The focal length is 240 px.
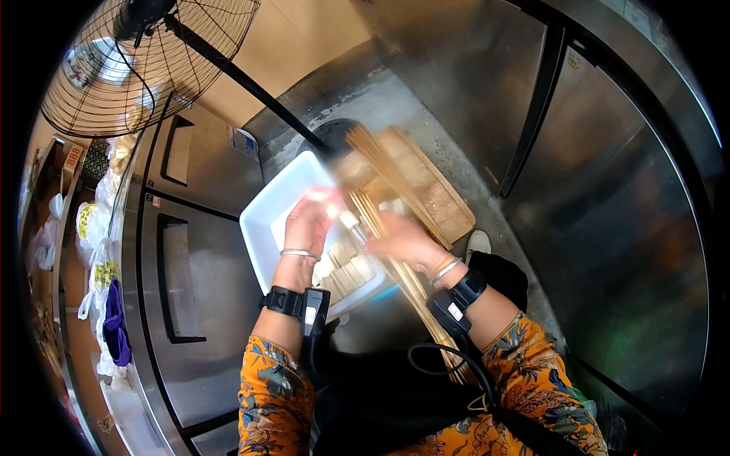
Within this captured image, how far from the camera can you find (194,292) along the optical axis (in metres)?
0.422

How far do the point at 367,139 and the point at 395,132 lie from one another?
0.248 ft

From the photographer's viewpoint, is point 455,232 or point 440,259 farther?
point 455,232

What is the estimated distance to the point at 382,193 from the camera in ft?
1.788

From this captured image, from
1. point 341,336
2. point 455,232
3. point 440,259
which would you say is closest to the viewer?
point 440,259

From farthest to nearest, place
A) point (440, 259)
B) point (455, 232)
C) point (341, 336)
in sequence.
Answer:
point (341, 336)
point (455, 232)
point (440, 259)

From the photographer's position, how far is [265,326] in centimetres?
28.0

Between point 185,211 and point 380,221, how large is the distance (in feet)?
1.804

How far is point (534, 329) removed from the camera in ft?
0.816

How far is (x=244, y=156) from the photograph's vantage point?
0.890m

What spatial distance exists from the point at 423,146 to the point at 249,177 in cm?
75.9

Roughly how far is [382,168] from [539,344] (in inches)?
19.04

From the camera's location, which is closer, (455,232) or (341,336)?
(455,232)

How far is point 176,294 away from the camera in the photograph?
0.377 meters

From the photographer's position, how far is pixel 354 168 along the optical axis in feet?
1.874

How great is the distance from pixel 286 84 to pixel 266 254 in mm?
858

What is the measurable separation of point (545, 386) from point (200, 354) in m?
0.684

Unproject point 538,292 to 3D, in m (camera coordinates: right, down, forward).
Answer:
(0.609, 0.220, 0.695)

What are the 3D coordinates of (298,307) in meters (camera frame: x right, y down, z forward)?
(-0.107, 0.104, 0.305)

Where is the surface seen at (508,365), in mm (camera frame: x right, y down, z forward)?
(178, 176, 237)

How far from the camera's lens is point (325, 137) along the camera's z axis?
3.456 feet

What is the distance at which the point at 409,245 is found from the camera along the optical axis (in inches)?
12.51
